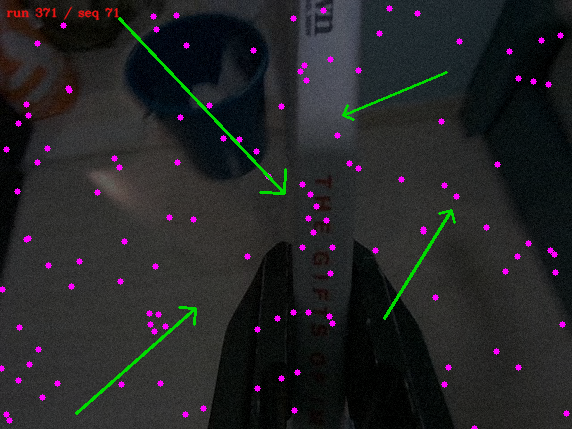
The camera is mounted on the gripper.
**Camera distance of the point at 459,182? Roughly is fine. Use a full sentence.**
Along the camera's viewing axis, the point at 459,182 is 877 mm out.

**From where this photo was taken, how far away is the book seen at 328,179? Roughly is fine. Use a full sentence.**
Looking through the camera, the book seen at 328,179 is about 68 mm away.

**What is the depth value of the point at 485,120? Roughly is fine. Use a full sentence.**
The image puts the point at 485,120 at a depth of 867 mm.

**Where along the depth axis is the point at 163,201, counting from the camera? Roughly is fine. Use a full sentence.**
The z-distance from the camera to the point at 163,201 is 912 mm.

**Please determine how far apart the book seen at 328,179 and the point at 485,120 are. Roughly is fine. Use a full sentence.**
The estimated distance from the point at 485,120 to the book seen at 328,179 is 938 mm.

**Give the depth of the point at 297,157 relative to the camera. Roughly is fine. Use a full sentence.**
As far as I can tell, the point at 297,157 is 69 mm from the camera.

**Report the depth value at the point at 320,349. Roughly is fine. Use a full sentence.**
Seen from the camera, the point at 320,349 lies at a depth of 75 mm.

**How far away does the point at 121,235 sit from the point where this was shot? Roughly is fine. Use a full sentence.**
In camera coordinates, the point at 121,235 has a depth of 870 mm.

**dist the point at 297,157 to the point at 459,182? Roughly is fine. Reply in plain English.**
Straight-line distance, the point at 297,157 to the point at 459,182: 901 mm.

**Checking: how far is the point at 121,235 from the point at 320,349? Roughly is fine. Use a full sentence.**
The straight-line distance between the point at 121,235 and the point at 320,349 is 899 mm.

